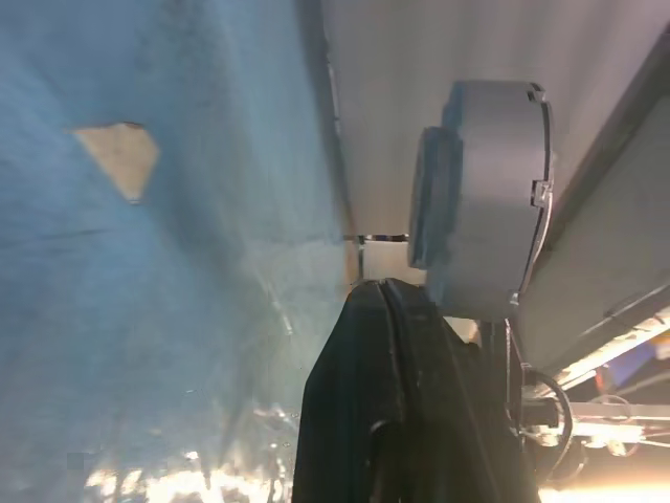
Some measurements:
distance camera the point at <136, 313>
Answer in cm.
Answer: 12.6 cm
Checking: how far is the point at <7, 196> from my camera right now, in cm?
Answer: 7.9 cm
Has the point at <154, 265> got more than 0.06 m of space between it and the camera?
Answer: Yes
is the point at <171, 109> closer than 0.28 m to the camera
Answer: Yes
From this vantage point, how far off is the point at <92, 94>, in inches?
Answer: 4.1 in
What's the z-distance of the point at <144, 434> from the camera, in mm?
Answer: 131 mm
